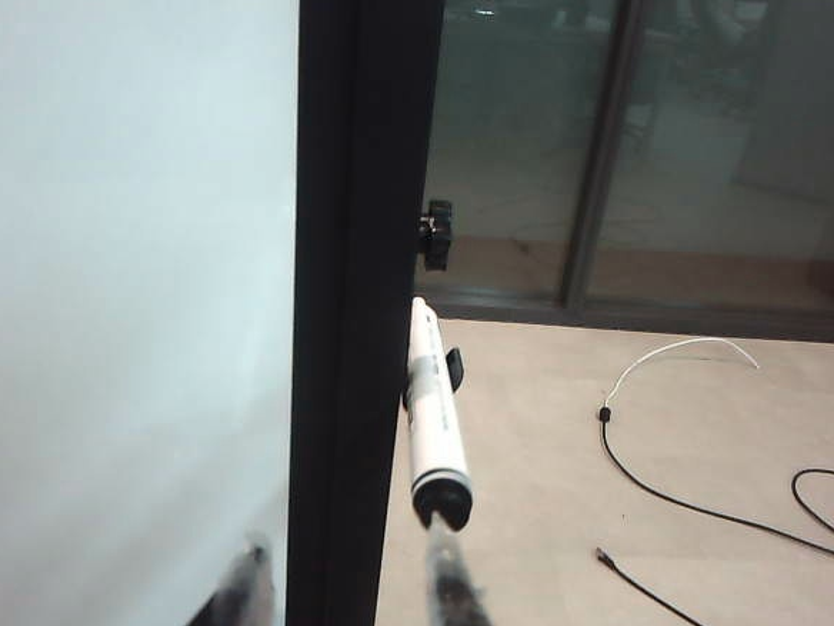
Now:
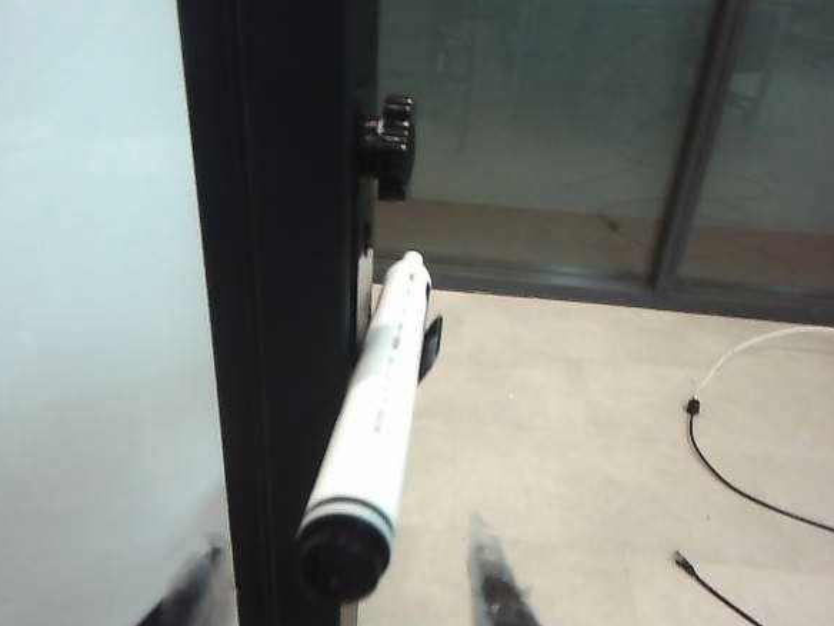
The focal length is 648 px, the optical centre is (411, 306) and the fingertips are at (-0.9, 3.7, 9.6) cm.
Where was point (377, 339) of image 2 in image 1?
[422, 367]
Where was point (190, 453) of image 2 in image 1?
[259, 464]
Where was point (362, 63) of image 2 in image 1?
[421, 181]
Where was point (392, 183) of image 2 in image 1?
[436, 259]
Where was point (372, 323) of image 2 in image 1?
[411, 355]
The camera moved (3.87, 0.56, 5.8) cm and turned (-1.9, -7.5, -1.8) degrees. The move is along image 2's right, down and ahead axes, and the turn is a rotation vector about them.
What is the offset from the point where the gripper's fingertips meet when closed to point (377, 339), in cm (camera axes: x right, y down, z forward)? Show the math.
Same point in image 1: (422, 367)
Lens distortion: small
Without the rotation = (422, 367) rotated by (1.9, 7.5, 1.8) degrees = (506, 348)
Shift in x = 506 - 377 = 129 px
Pixels from centre = 506 - 411 = 95 px
Depth = (focal length * move right - pixels from centre * move ahead) / shift = (648 * 3.87 - 95 * 5.8) / 129 = (2507.76 - 551) / 129 = 1956.76 / 129 = 15.2 cm
Right of the camera = (x - centre x) * depth / focal length = (377 - 411) * 15.2 / 648 = -0.8 cm
Down from the camera = (y - centre y) * depth / focal length = (339 - 306) * 15.2 / 648 = 0.8 cm
Offset = (right, down, depth) - fingertips = (-0.8, 0.8, 15.2) - (-0.9, 3.7, 9.6) = (0.1, -2.9, 5.6) cm
Between the fingers? no
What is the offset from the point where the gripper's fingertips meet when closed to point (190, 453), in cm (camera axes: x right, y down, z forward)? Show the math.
Same point in image 1: (259, 464)
Lens distortion: small
Without the rotation = (259, 464) rotated by (1.9, 7.5, 1.8) degrees = (343, 435)
Shift in x = 343 - 190 = 153 px
Pixels from centre = 343 - 411 = -68 px
Depth = (focal length * move right - pixels from centre * move ahead) / shift = (648 * 3.87 - (-68) * 5.8) / 153 = (2507.76 - (-394.4)) / 153 = 2902.16 / 153 = 19.0 cm
Right of the camera = (x - centre x) * depth / focal length = (190 - 411) * 19.0 / 648 = -6.5 cm
Down from the camera = (y - centre y) * depth / focal length = (453 - 306) * 19.0 / 648 = 4.3 cm
Offset = (right, down, depth) - fingertips = (-6.5, 4.3, 19.0) - (-0.9, 3.7, 9.6) = (-5.6, 0.6, 9.4) cm
Between the fingers? no
